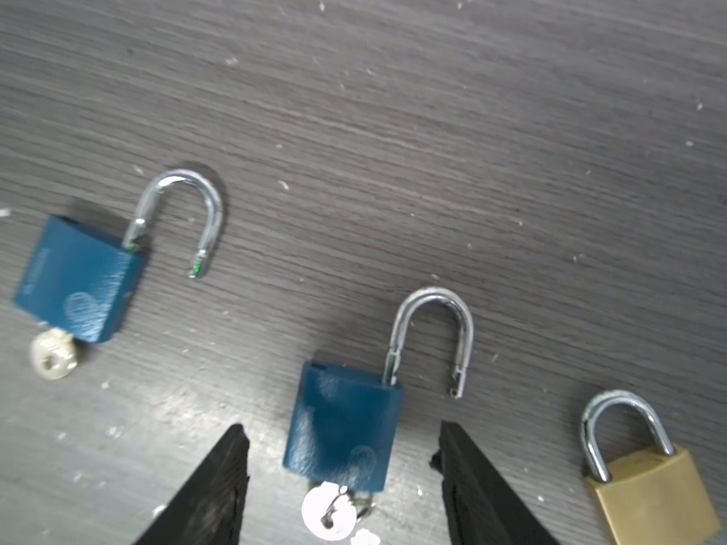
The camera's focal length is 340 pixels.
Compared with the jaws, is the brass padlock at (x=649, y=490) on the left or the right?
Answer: right
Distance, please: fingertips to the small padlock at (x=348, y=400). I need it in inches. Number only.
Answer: 0.9
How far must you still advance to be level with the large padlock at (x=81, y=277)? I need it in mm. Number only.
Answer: 47
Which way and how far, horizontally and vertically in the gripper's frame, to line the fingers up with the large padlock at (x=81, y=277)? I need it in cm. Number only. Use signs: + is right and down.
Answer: [-9.6, -2.3]
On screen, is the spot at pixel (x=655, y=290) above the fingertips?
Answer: yes
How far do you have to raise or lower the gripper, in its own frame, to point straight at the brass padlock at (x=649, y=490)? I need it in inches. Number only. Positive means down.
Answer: 1.4
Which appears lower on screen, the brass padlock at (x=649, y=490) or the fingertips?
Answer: the brass padlock at (x=649, y=490)
